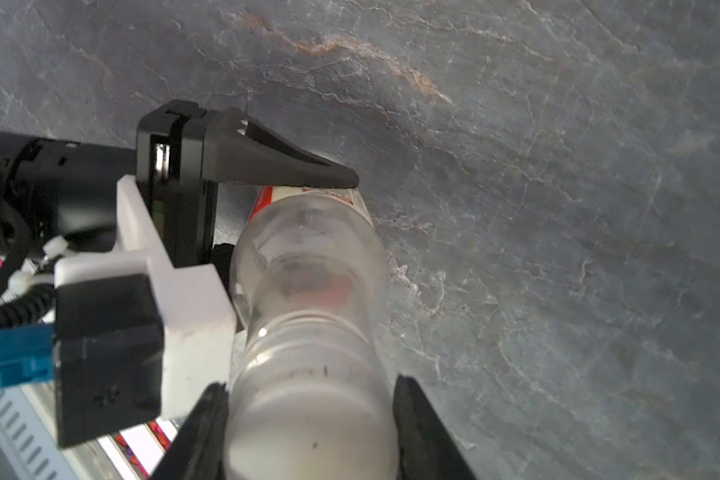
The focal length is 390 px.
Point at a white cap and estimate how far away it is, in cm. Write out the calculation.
Location: (311, 458)
Edge pixels: (229, 414), (395, 432)
Apparent span = √((395 − 229)² + (432 − 414)²) = 167 px
Actual span ≈ 3.6 cm
Distance from the camera = focal length × actual span / apparent span = 390 × 3.6 / 167 = 8.4 cm
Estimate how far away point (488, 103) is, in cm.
26.9
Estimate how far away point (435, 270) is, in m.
0.267
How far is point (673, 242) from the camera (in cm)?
24.0
